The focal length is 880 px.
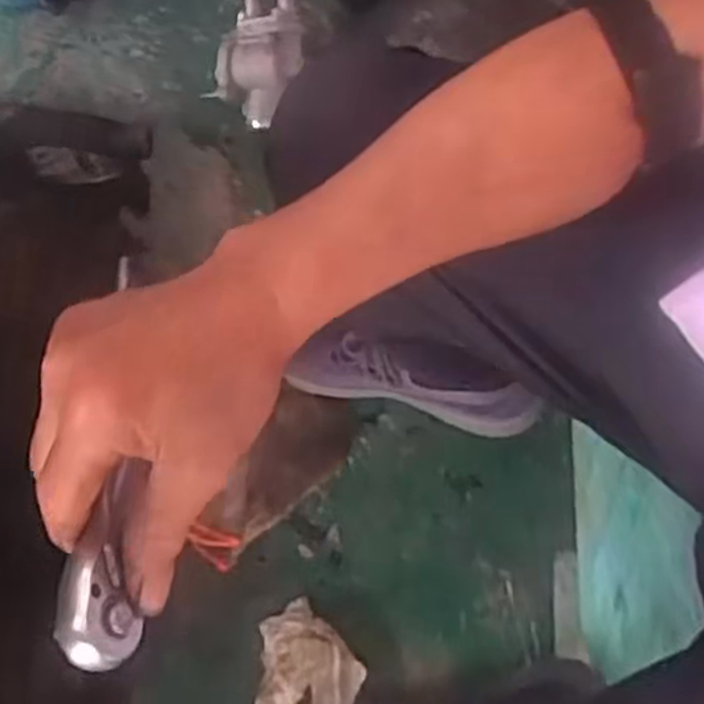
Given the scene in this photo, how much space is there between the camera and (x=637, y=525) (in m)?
0.703

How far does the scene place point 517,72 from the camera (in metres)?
0.358

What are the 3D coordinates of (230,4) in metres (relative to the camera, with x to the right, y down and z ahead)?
(-0.128, -0.365, 0.875)

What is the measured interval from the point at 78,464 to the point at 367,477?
523 millimetres

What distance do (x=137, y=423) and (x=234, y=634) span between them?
547 millimetres

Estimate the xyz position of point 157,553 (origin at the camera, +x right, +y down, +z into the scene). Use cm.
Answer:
(-7.5, 7.4, 33.9)

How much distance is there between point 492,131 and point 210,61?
587mm

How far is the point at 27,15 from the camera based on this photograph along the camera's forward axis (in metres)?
0.830

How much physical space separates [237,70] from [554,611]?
56.9 cm

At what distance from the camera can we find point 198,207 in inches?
33.21

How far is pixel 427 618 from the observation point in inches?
32.61

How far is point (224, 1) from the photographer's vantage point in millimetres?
873

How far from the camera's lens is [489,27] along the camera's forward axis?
0.893m

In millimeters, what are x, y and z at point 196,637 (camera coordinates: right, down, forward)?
(-141, 245, 808)

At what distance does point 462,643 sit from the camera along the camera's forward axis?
0.825 metres

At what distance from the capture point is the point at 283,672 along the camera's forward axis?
797mm

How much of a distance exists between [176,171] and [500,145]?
558mm

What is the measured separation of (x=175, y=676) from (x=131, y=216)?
41.5cm
